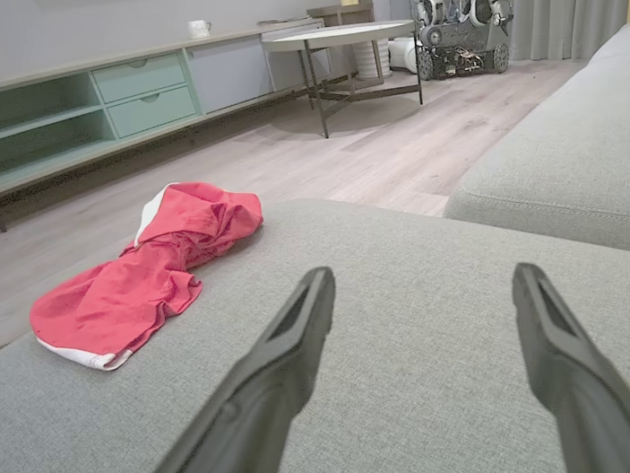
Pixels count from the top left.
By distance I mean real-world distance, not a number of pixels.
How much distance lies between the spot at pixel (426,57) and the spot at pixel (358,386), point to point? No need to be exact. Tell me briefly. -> 332 centimeters
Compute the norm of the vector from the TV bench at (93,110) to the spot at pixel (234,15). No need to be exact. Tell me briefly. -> Roughly 116 centimeters in a straight line.
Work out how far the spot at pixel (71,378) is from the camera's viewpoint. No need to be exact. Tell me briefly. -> Maybe 41 centimeters.
